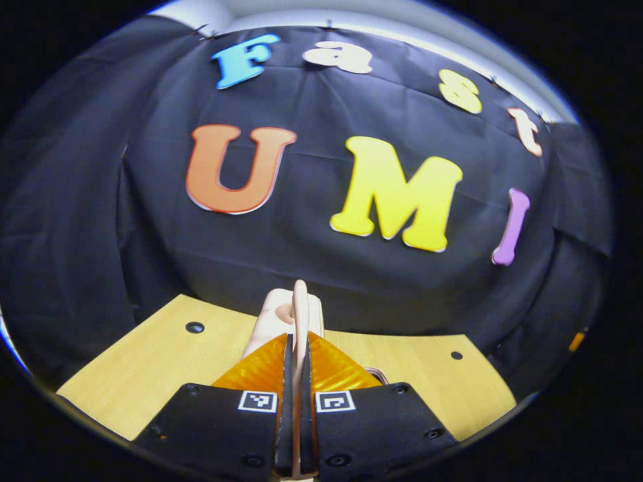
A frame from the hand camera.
Q: camera to the surface at (455, 219) distance pls
A: 54.0 centimetres
Q: Depth estimate for the surface at (452, 183), please.
A: 52.0 centimetres
Q: How far would I have to move to get from the surface at (318, 179) to the surface at (412, 268) in a straight line?
A: 37.5 centimetres
